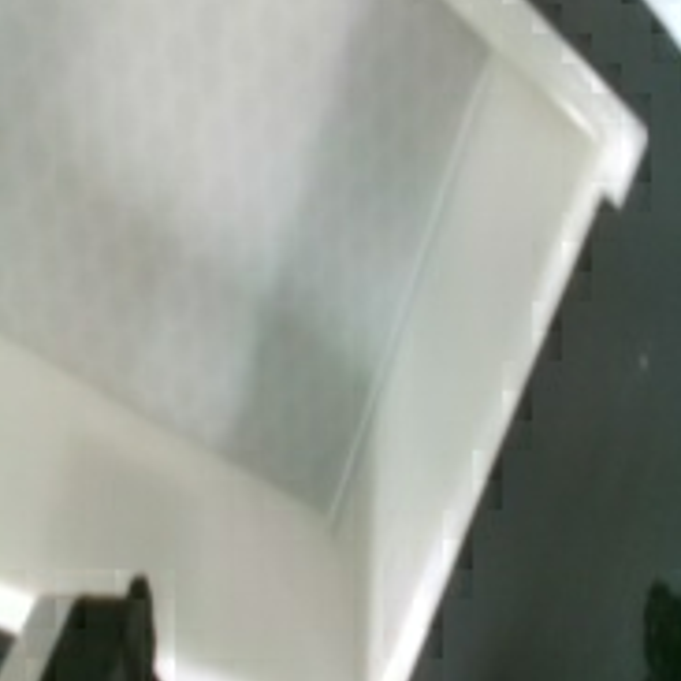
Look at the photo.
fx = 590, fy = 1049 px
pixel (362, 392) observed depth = 6in
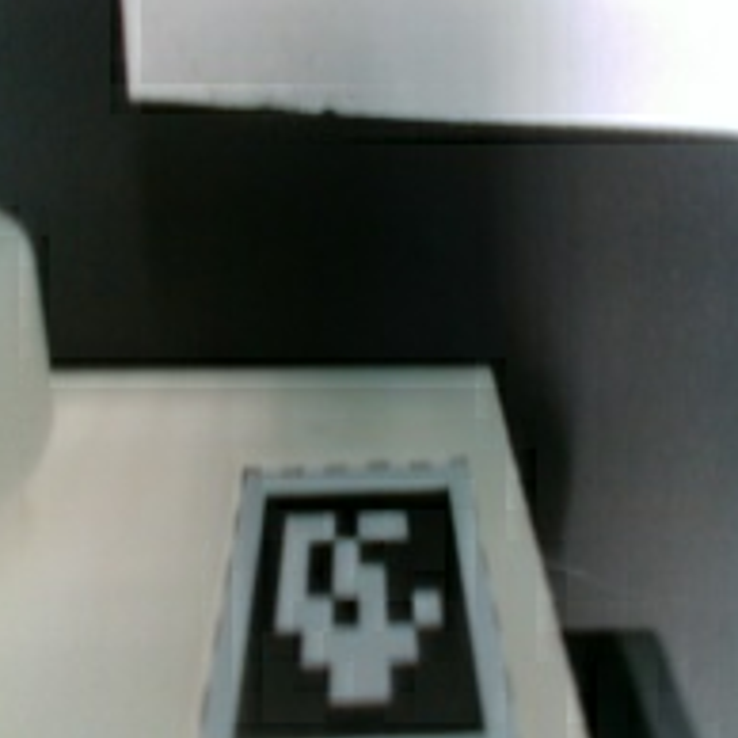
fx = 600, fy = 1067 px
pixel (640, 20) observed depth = 3in
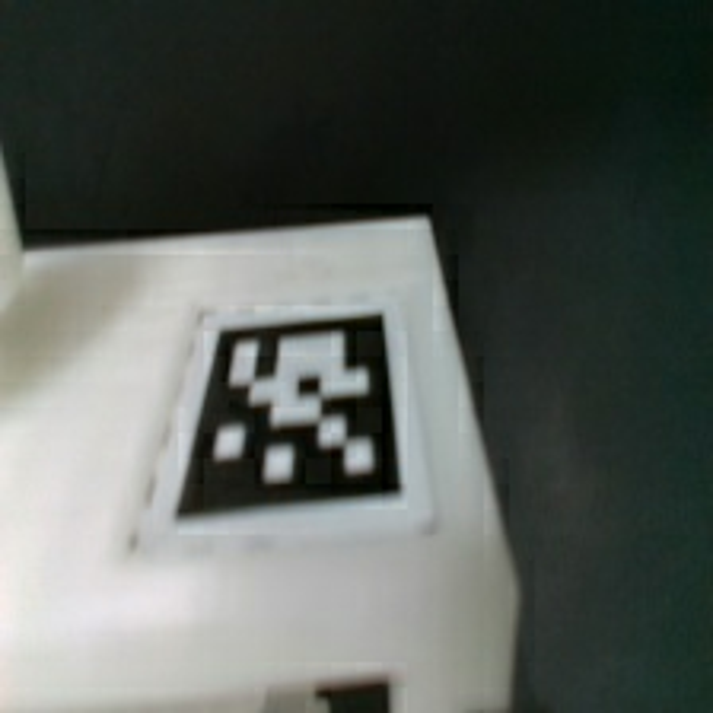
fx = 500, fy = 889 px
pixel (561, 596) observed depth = 4in
